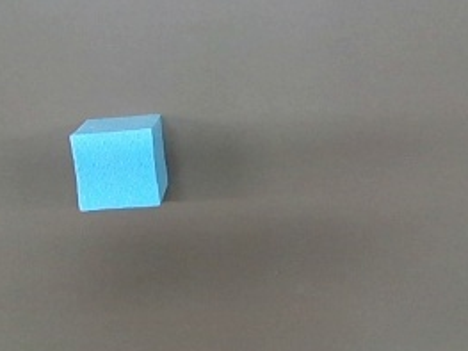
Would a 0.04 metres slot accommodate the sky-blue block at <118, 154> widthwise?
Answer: no
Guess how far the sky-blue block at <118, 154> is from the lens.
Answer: 50.6 centimetres or so.
